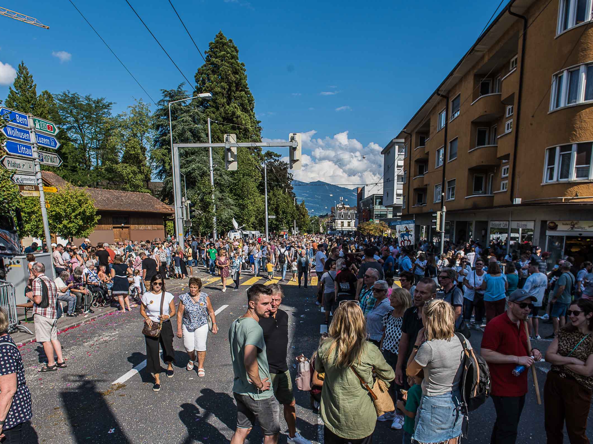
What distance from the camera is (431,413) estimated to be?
250cm

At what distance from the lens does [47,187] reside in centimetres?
793

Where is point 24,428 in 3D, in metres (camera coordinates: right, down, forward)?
(-3.38, 2.57, 3.67)

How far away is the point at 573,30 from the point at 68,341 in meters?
18.5

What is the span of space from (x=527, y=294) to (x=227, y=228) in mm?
25671

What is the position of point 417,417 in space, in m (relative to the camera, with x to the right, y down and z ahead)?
(1.05, 1.70, 2.59)

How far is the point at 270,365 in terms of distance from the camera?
320 cm

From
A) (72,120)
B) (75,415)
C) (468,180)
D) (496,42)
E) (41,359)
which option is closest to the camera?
(75,415)

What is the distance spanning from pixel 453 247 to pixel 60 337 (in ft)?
56.4

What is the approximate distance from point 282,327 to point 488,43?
64.1 ft

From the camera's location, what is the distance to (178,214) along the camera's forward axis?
43.5 ft

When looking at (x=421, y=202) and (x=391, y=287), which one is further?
(x=421, y=202)

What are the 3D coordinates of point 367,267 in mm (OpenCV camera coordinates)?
(1491, 952, 6285)

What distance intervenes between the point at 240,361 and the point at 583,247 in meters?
14.8

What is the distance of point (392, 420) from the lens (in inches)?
152

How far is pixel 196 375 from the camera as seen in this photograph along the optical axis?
16.5 ft

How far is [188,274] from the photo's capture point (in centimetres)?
1546

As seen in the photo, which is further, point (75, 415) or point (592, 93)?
point (592, 93)

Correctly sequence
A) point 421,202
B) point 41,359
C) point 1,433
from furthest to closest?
1. point 421,202
2. point 41,359
3. point 1,433

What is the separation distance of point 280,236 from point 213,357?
2935 cm

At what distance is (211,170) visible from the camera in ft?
63.6

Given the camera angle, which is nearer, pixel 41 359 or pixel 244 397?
pixel 244 397

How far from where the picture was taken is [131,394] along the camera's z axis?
4.40m
